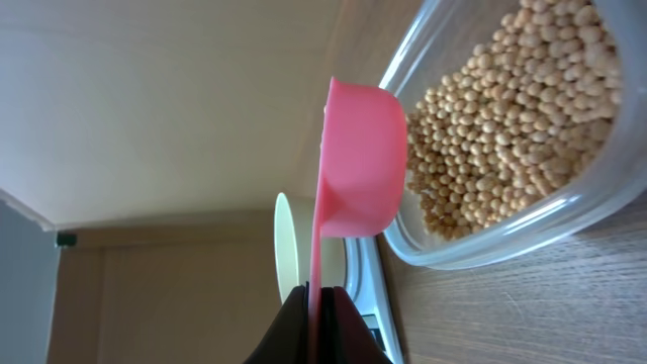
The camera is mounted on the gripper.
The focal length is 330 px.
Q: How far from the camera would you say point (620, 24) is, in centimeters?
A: 8.1
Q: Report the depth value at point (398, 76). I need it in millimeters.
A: 194
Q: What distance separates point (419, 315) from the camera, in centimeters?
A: 31.3
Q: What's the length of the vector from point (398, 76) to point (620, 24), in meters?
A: 0.119
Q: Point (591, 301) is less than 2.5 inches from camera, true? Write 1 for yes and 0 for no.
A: 0
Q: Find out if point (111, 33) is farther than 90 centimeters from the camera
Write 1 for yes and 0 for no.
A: 0
